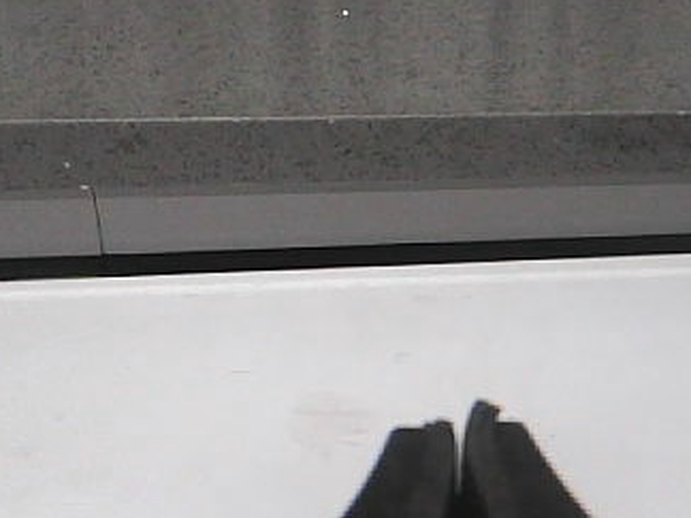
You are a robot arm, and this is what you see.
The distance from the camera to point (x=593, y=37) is 640 mm.
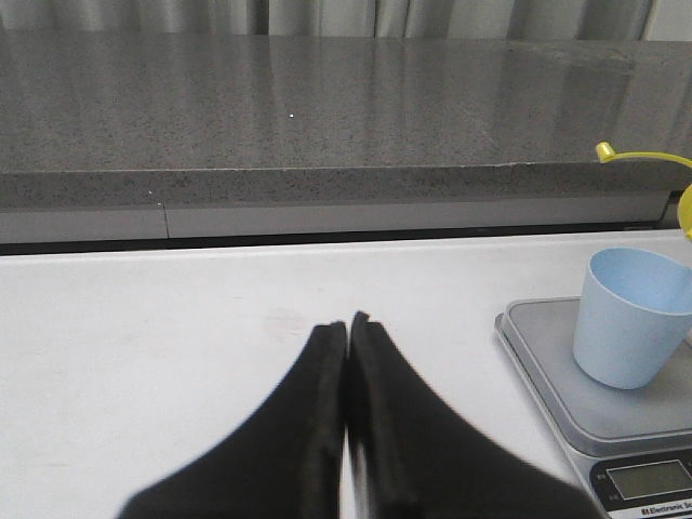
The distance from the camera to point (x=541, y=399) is 398 mm.
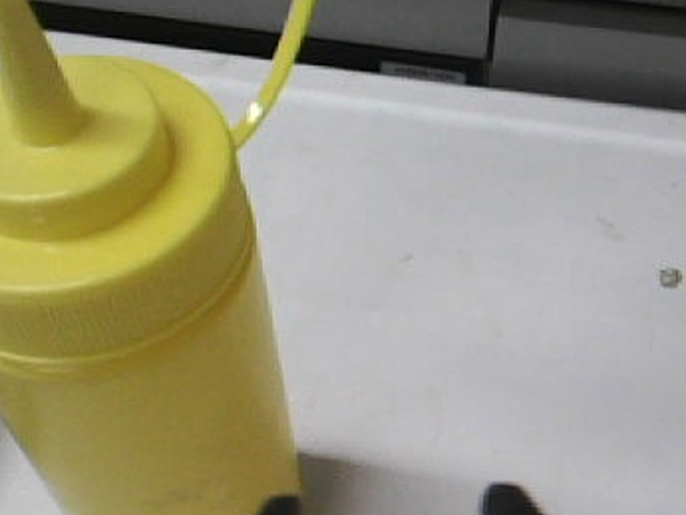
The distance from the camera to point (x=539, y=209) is 388 mm.
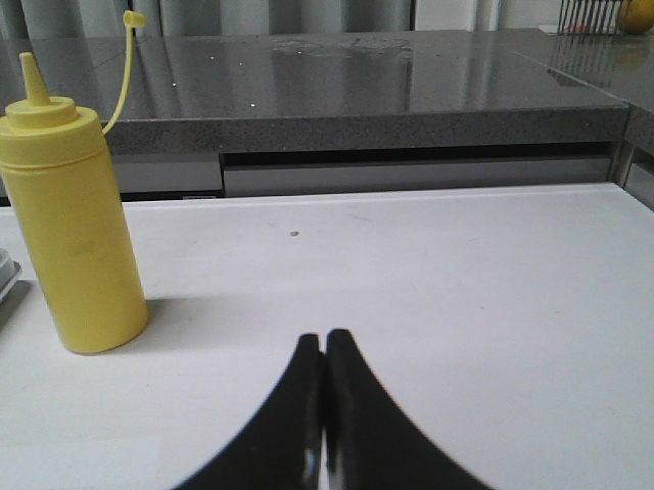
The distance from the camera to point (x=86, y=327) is 351 mm.
